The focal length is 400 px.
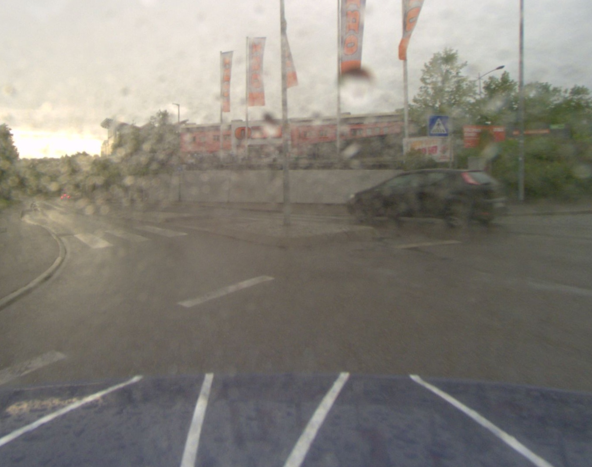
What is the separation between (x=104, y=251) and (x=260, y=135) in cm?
5740

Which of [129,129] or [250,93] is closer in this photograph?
[250,93]

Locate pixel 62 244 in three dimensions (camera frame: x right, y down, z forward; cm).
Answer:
(-687, 41, 1072)

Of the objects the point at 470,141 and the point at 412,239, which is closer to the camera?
the point at 412,239

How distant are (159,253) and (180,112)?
25.2 m

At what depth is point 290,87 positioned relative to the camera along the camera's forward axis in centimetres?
2204

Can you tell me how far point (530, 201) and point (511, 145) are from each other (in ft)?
31.8

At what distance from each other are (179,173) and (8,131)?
45514mm

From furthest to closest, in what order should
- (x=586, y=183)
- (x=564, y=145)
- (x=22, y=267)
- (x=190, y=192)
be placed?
(x=190, y=192), (x=564, y=145), (x=586, y=183), (x=22, y=267)

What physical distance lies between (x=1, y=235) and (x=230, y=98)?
1829cm

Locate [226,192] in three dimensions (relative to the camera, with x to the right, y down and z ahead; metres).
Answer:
(-4.91, -2.76, 26.86)

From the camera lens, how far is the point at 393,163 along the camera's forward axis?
17.7 meters

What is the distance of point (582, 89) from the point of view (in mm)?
65044

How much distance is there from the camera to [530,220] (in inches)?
382

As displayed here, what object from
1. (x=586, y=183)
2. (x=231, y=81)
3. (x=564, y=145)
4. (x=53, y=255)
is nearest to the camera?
(x=53, y=255)

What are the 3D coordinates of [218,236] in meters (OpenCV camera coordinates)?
(-2.08, 0.08, 10.20)

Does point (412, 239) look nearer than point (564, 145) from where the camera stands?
Yes

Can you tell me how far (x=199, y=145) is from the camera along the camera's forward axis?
70103mm

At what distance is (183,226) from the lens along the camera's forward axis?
13299mm

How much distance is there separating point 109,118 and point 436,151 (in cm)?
6138

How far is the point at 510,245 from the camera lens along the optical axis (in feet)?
30.2

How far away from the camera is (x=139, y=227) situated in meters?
14.0

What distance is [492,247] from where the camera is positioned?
890cm
